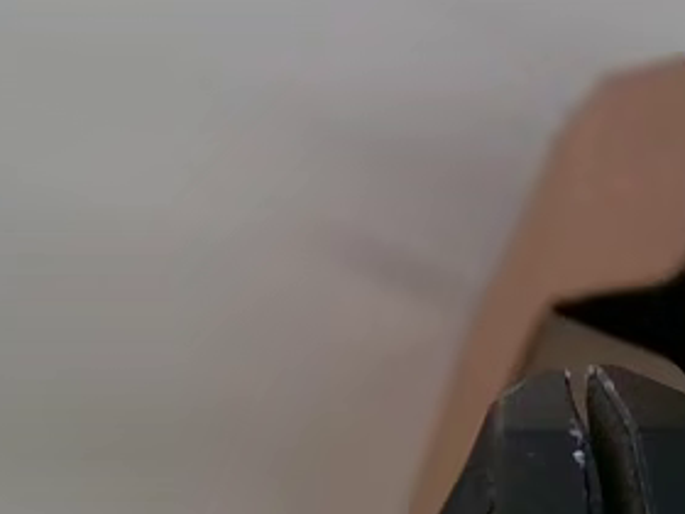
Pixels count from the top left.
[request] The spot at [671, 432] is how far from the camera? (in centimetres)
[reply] about 7.2 cm
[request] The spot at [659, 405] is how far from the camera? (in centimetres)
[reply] about 7.7 cm
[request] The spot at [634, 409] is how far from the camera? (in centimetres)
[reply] about 7.6 cm
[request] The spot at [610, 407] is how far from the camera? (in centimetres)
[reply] about 7.8 cm
